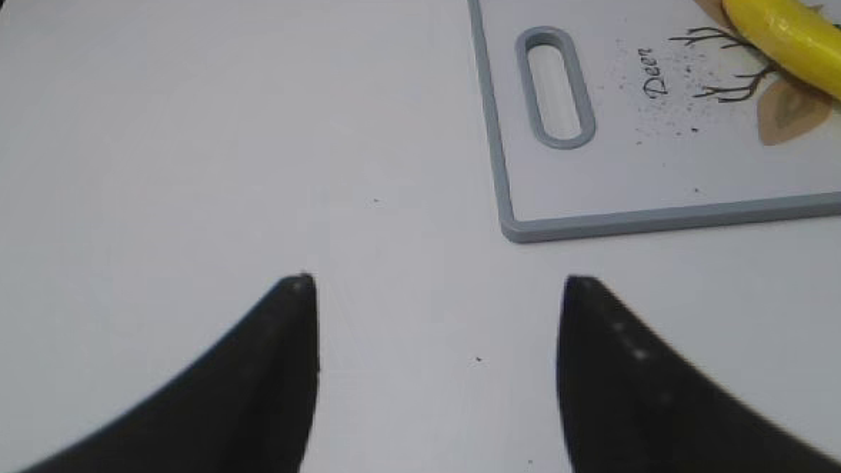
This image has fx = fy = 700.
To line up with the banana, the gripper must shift right.
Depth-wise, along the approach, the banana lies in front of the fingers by three hundred six millimetres.
